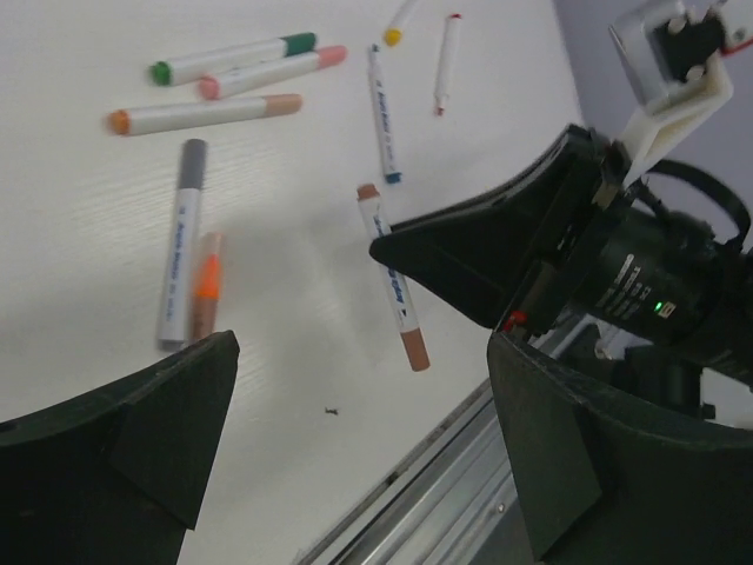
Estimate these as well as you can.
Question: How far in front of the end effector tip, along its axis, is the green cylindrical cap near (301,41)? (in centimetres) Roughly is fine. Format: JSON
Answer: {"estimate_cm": 25}

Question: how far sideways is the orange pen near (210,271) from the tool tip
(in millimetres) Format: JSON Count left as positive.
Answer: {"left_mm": 92}

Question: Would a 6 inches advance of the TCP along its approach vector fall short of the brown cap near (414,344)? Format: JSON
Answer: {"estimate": false}

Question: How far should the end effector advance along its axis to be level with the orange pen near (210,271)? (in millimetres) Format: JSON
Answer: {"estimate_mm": 94}

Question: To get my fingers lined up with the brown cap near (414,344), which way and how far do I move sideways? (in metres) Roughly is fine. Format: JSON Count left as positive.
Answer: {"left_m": -0.03}

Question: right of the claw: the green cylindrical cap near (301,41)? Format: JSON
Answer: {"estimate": false}

